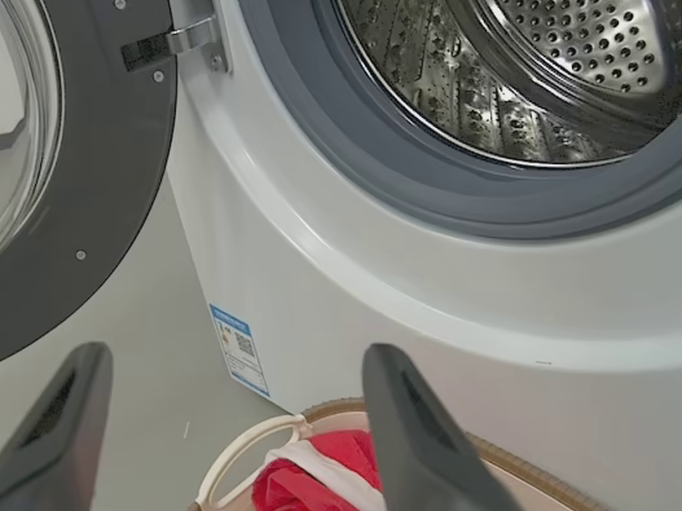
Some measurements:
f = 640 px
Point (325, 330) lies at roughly 0.576 metres from the camera.
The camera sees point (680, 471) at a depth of 0.404 metres.
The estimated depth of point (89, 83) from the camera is 0.456 metres.
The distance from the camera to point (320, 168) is 0.510 metres.
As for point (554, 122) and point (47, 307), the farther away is point (554, 122).
